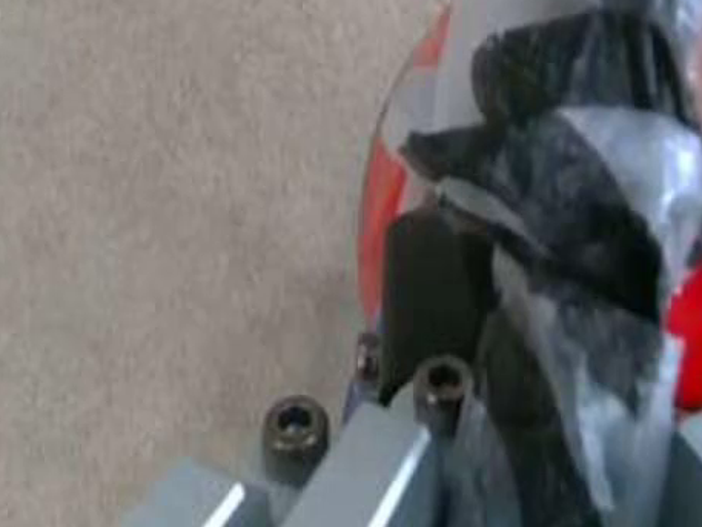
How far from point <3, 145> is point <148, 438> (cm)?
Around 13.4 cm
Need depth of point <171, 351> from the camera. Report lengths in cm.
Around 40.9 cm
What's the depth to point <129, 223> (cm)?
Around 40.3 cm
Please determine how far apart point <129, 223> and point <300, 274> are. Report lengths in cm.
Around 9.4 cm
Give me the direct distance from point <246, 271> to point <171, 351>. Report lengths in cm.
Around 5.1 cm
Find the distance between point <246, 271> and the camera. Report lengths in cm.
Around 42.3 cm
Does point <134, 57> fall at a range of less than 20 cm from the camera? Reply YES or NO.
NO
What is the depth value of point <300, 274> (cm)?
Around 43.2 cm
